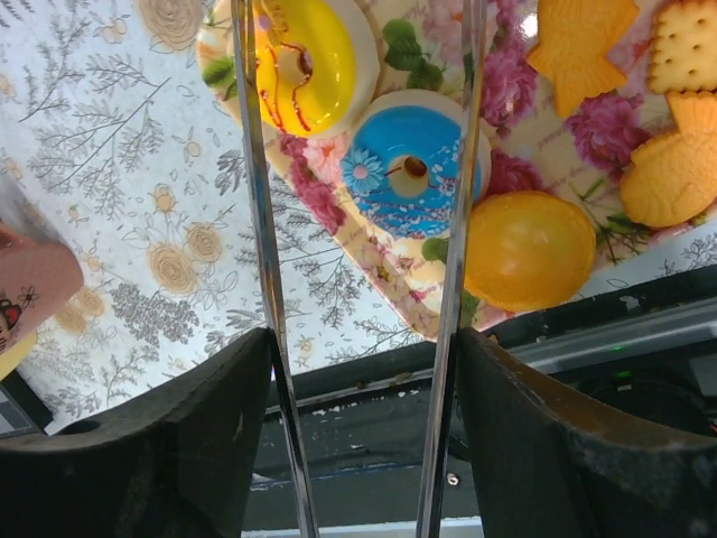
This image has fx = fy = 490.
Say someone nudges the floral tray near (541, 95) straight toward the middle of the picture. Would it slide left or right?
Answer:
left
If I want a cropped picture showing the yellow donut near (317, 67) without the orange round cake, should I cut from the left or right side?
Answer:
right
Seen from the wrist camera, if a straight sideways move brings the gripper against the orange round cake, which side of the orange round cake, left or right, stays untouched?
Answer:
right
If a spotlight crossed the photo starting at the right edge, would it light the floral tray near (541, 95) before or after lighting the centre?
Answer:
before
